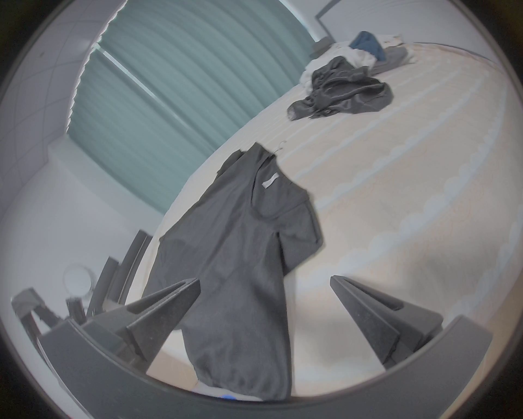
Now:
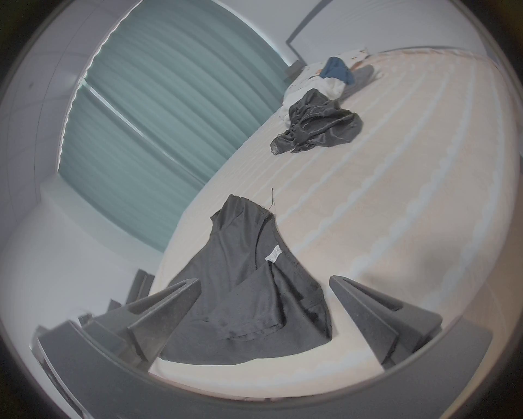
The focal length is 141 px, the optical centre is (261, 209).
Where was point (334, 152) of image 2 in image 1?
[359, 119]
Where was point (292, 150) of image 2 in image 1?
[311, 116]
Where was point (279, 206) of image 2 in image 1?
[287, 168]
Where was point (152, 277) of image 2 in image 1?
[150, 237]
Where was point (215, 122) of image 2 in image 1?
[232, 88]
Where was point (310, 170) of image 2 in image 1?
[329, 134]
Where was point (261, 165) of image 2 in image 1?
[274, 131]
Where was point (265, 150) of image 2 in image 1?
[281, 117]
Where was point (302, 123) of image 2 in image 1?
[325, 87]
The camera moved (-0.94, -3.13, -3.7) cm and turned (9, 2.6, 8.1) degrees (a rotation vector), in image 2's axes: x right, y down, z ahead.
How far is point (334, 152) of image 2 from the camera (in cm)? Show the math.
Match in image 1: (359, 119)
Lens distortion: too large to triangulate
Depth by eye ≈ 25.6 cm
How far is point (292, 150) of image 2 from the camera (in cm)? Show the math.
Match in image 1: (311, 116)
Lens distortion: too large to triangulate
Depth by eye ≈ 38.4 cm
